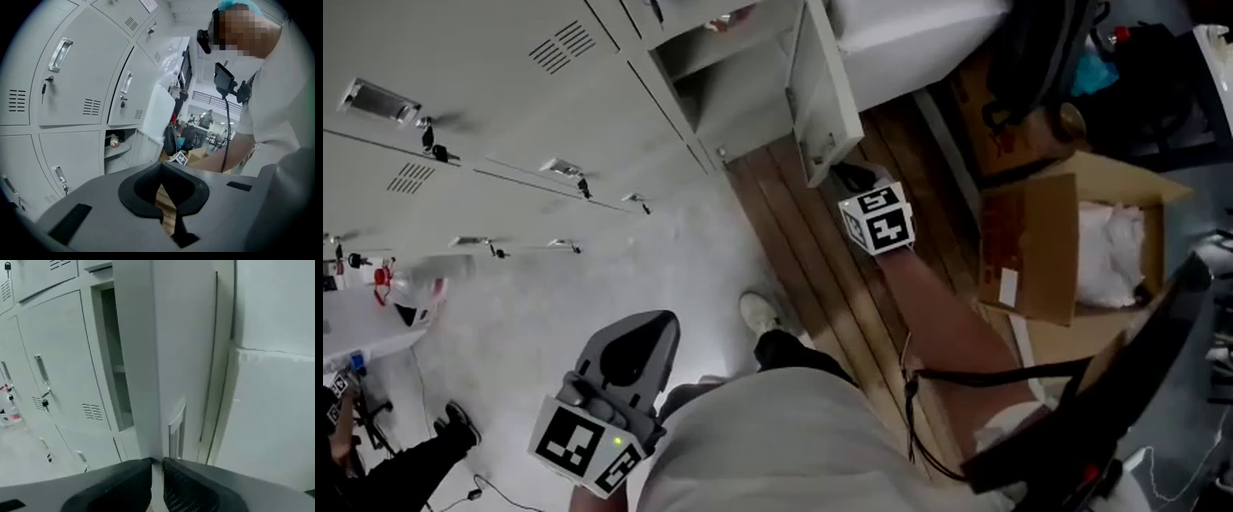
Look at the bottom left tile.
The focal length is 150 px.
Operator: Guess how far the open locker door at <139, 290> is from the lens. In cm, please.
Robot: approx. 7.8 centimetres
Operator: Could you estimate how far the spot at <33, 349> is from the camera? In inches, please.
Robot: approx. 15.3 inches
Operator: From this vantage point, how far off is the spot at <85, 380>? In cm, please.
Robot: approx. 39.5 centimetres
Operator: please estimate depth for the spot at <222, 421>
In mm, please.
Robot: approx. 304 millimetres
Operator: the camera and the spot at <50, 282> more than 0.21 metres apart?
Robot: yes
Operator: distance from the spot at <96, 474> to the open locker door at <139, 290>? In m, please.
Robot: approx. 0.112 metres
